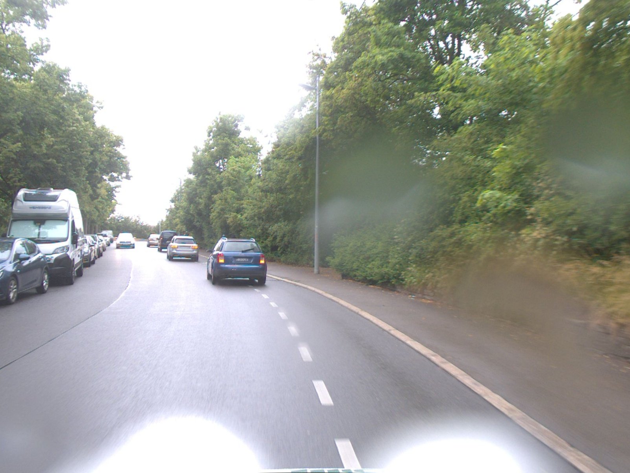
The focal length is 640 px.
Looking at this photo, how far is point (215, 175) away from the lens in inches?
1997

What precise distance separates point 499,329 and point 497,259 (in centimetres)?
258

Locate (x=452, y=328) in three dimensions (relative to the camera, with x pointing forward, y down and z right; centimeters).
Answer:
(1028, 141, 222)

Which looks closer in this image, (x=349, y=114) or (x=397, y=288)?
(x=397, y=288)

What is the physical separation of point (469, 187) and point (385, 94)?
9.25 meters

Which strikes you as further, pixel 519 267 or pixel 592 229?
pixel 519 267

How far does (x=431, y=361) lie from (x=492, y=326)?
309 cm

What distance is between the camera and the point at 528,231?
460 inches

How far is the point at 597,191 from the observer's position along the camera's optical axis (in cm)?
1070

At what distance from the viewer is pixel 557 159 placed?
11694mm

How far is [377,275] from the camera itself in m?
18.6

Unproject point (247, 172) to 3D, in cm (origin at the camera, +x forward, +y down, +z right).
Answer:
(4654, -446, -495)

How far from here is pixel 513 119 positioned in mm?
16143

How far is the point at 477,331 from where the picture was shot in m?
10.1

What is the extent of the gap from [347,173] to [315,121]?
2828 millimetres

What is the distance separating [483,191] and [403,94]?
9.38 metres

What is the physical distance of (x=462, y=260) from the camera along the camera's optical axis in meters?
13.5

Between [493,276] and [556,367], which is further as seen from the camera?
[493,276]

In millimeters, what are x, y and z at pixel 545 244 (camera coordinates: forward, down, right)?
(11120, 141, 4017)

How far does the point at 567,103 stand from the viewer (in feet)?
38.1

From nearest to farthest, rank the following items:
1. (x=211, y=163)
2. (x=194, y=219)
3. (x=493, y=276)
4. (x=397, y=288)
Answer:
1. (x=493, y=276)
2. (x=397, y=288)
3. (x=211, y=163)
4. (x=194, y=219)

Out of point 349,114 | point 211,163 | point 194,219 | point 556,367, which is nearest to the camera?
point 556,367

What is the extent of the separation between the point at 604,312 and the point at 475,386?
9.65 feet
